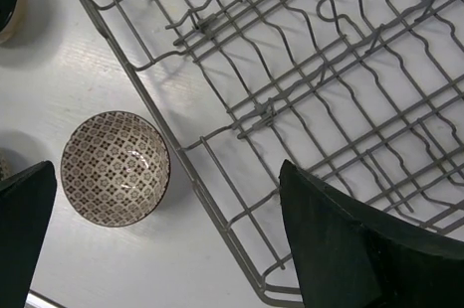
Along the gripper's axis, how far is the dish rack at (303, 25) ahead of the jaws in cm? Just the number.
27.6
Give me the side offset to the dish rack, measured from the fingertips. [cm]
13.9 to the right
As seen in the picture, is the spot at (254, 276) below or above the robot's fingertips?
below
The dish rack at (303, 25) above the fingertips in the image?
yes
